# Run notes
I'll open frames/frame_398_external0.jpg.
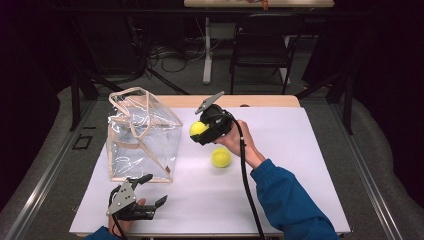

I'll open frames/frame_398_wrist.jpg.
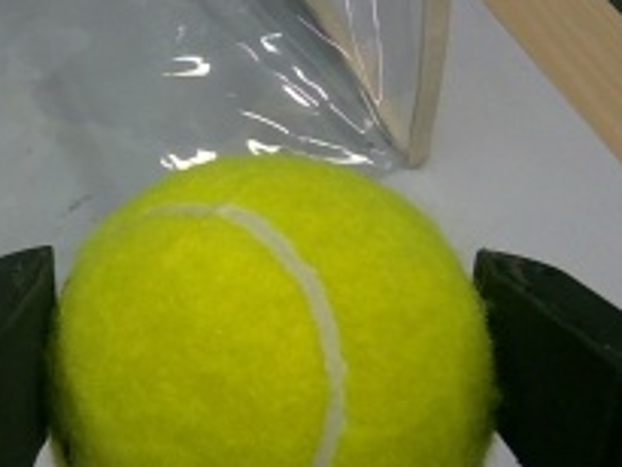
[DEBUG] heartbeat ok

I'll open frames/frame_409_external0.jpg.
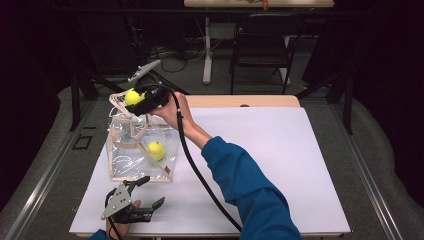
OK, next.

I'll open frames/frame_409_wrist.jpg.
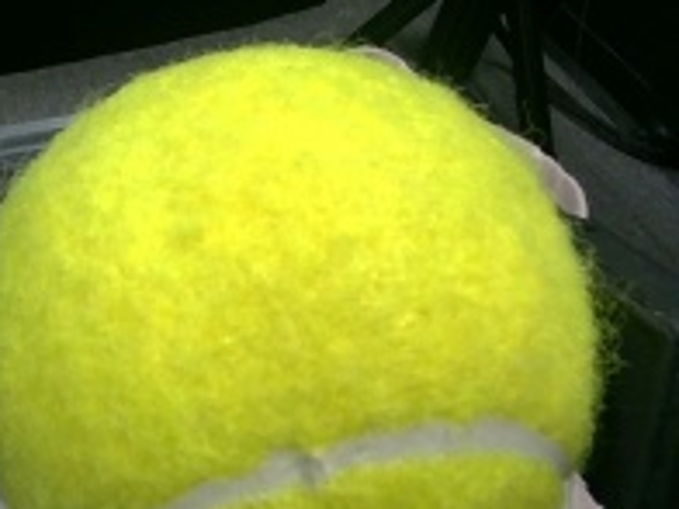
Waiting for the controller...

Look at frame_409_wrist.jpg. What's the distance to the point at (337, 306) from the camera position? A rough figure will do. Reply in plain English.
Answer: The distance from the camera to the point at (337, 306) is 6 cm.
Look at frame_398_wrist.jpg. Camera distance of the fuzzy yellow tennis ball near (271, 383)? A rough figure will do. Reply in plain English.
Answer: The picture puts the fuzzy yellow tennis ball near (271, 383) at a depth of 7 cm.
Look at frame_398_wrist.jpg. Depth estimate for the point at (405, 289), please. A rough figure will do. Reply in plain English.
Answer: The depth at the point at (405, 289) is 8 cm.
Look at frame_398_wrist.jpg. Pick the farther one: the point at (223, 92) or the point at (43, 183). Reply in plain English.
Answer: Of the point at (223, 92) and the point at (43, 183), the more distant from the viewpoint is the point at (223, 92).
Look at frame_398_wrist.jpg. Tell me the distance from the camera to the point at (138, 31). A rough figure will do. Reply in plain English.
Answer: From where the picture was taken, the point at (138, 31) is about 33 cm away.
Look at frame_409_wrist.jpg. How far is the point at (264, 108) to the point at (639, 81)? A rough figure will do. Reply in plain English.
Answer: Straight-line distance, the point at (264, 108) to the point at (639, 81): 164 cm.
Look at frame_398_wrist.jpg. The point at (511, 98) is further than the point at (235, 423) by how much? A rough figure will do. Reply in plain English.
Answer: Depth-wise, the point at (511, 98) exceeds the point at (235, 423) by 29 cm.
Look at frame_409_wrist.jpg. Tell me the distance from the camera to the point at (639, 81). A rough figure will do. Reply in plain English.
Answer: The point at (639, 81) sits 157 cm from the camera.
